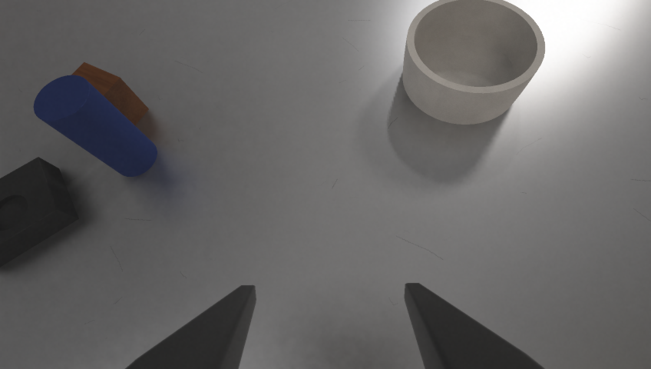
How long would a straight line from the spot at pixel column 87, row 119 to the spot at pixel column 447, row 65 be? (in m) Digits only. 0.242
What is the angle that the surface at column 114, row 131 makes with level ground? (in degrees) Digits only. 90
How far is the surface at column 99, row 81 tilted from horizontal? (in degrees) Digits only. 0
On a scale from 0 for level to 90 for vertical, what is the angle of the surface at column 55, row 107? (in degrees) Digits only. 0
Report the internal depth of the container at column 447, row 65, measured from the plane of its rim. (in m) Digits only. 0.031
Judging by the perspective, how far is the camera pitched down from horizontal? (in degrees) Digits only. 65
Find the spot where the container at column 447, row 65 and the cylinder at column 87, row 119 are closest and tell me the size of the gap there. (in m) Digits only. 0.191
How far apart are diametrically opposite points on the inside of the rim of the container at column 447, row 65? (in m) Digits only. 0.078
